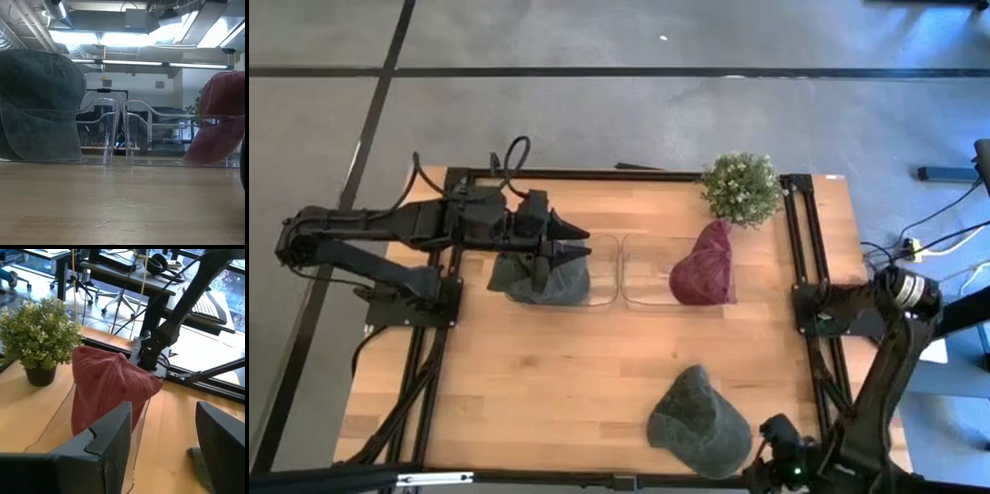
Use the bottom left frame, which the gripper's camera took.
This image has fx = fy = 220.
You're trying to reach the potted plant at [38, 333]. Move left or right? Tell me briefly.
It's left for the potted plant at [38, 333].
How far sideways must you move the gripper to be aligned with the dark red cap at [106, 388] in centimeters? Tell me briefly.
For the dark red cap at [106, 388]: 7 cm left.
Compute the distance along the gripper's forward axis from the finger tips to the potted plant at [38, 333]. (Unit: centimeters) Tell me briefly.
Around 34 cm to go.
What's the along-axis gap between the gripper tips and the dark red cap at [106, 388] in centimeters? Tell me briefly.
27 cm.
